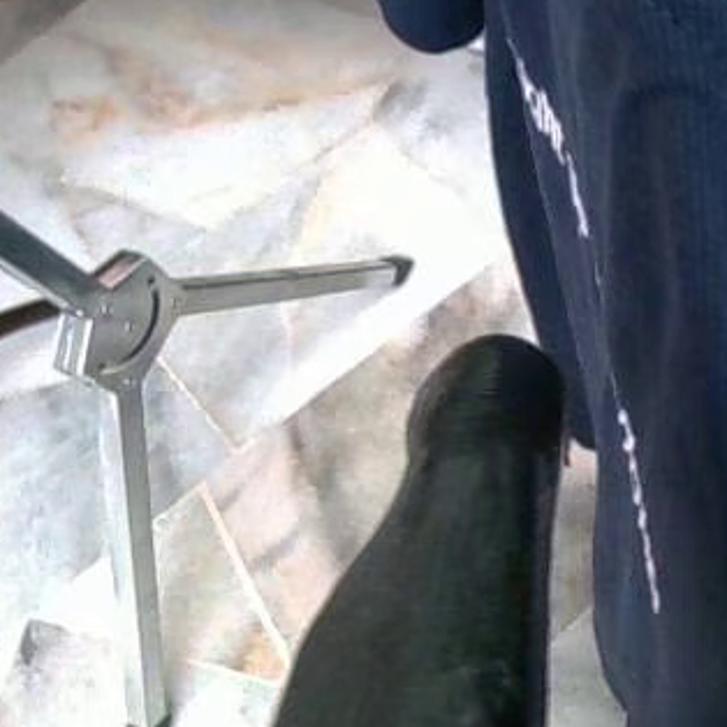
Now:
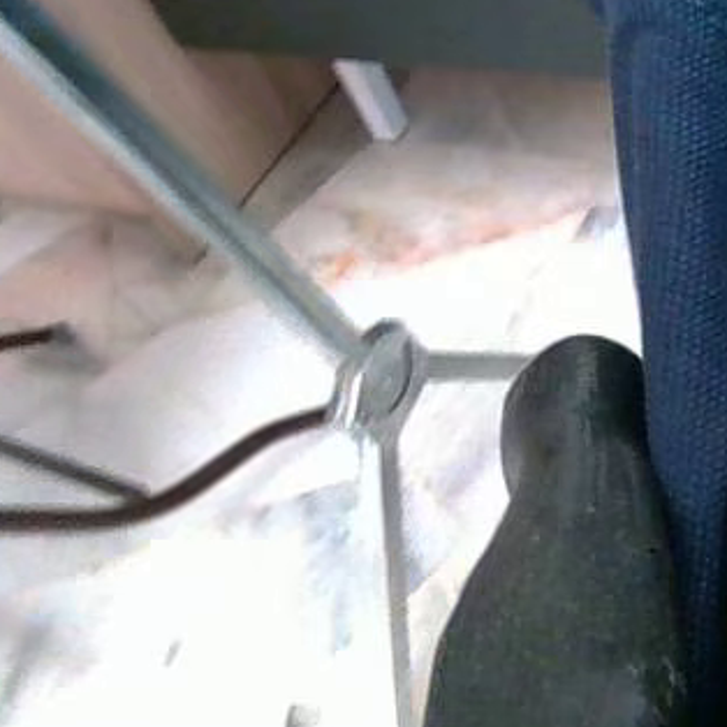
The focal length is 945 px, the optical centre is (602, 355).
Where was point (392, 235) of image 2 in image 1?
[160, 85]
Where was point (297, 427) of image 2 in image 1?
[35, 317]
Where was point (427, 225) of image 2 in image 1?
[203, 79]
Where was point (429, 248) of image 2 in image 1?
[204, 108]
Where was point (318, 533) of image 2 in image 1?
[62, 434]
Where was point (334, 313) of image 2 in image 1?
[57, 264]
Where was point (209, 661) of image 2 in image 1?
out of view
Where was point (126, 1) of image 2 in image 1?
out of view
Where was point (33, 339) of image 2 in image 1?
out of view
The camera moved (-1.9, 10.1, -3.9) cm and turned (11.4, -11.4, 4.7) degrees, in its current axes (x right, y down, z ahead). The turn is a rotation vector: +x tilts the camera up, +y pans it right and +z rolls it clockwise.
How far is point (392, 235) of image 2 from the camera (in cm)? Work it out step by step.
Same point in image 1: (160, 85)
Lens distortion: small
With the camera's turn undone = (160, 85) rotated by (-11.4, 11.4, -4.7) degrees = (371, 317)
Shift in y = 317 − 235 = 82 px
Pixels from centre = 317 − 355 = -38 px
Depth = (focal length × move down − pixels from centre × move ahead) ÷ shift = (945 × 10.1 − (-38) × (-3.9)) ÷ 82 = (9544.5 − 148.2) ÷ 82 = 9396.3 ÷ 82 = 114.6 cm
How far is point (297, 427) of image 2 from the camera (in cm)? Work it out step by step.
Same point in image 1: (35, 317)
Lens distortion: small
With the camera's turn undone = (35, 317) rotated by (-11.4, 11.4, -4.7) degrees = (266, 538)
Shift in y = 538 − 427 = 111 px
Pixels from centre = 538 − 355 = 183 px
Depth = (focal length × move down − pixels from centre × move ahead) ÷ shift = (945 × 10.1 − 183 × (-3.9)) ÷ 111 = (9544.5 − (-713.7)) ÷ 111 = 10258.2 ÷ 111 = 92.4 cm
